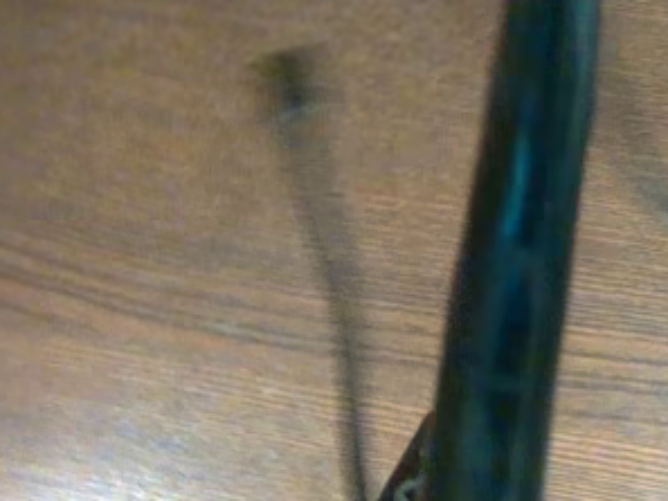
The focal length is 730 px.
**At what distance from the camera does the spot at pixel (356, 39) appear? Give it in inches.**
10.8 in

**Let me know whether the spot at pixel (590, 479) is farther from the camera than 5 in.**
yes

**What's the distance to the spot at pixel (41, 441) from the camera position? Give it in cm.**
30.8 cm

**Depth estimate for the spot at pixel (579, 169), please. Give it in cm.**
25.3 cm

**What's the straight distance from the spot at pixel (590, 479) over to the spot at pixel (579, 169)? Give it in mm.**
112 mm

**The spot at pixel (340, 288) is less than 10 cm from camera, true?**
no

